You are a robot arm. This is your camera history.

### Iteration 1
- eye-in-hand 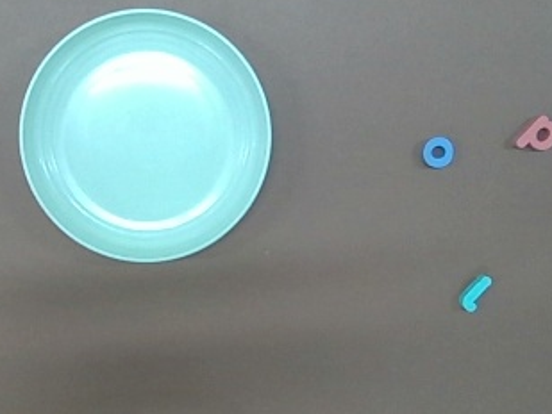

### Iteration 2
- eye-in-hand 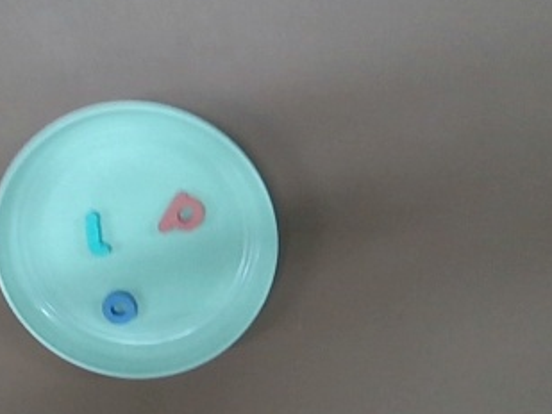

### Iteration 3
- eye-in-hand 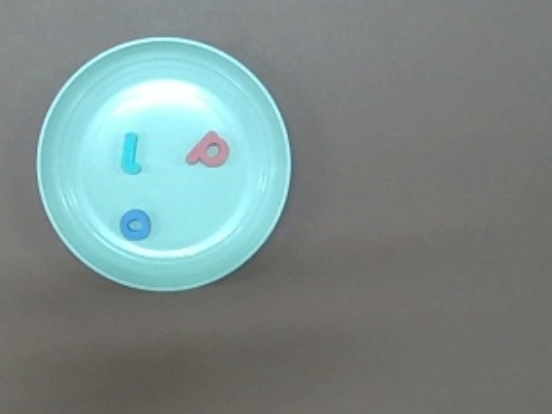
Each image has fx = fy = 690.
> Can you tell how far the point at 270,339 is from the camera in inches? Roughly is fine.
approximately 23 inches
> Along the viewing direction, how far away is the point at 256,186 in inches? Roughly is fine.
approximately 22 inches
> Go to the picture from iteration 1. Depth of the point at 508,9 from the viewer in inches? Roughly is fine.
approximately 23 inches
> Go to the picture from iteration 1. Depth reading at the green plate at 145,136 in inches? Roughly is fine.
approximately 22 inches
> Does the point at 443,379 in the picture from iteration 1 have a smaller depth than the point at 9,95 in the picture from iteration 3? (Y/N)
N
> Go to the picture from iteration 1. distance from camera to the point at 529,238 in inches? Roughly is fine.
approximately 24 inches
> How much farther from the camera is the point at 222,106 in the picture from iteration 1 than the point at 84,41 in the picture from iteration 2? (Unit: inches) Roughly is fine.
4 inches
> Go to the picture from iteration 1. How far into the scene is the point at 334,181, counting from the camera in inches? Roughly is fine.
approximately 23 inches
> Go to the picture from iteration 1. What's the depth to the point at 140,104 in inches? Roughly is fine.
approximately 22 inches
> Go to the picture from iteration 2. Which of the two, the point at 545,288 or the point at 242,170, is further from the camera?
the point at 545,288
